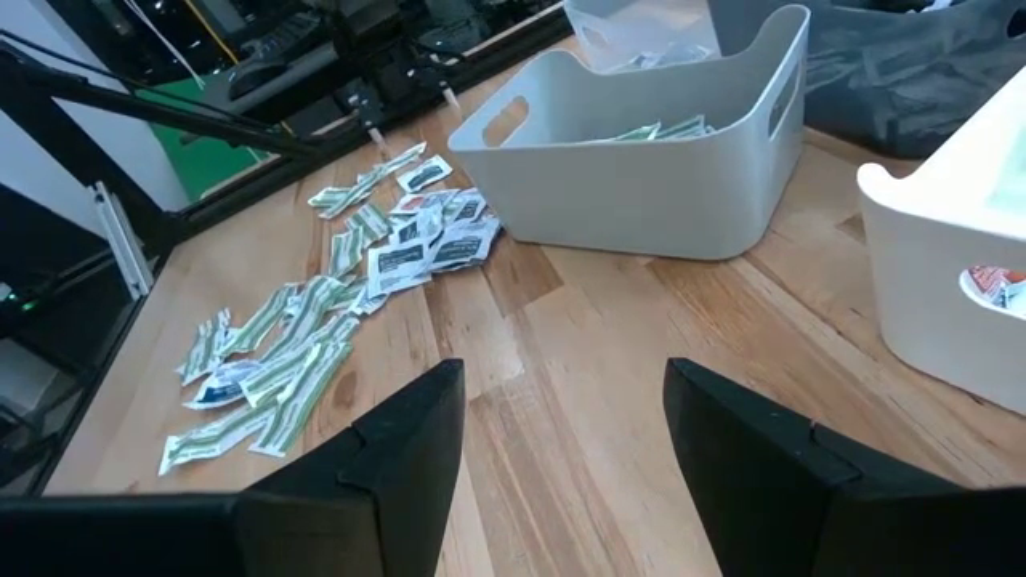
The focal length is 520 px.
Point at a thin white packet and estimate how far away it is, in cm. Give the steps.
Pixel: (433, 170)
Endpoints: (400, 186), (446, 163)
Size in pixels = √((446 − 400)² + (186 − 163)²) = 51 px
Physical size ≈ 5.3 cm
Distance = focal length × physical size / size in pixels = 520 × 5.3 / 51 = 54.0 cm
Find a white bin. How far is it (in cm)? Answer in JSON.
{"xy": [653, 197], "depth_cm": 25.3}
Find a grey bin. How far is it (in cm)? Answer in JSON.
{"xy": [906, 69], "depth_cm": 31.4}
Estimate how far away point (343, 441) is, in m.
0.07
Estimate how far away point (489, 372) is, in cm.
29.1
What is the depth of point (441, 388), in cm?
8.8
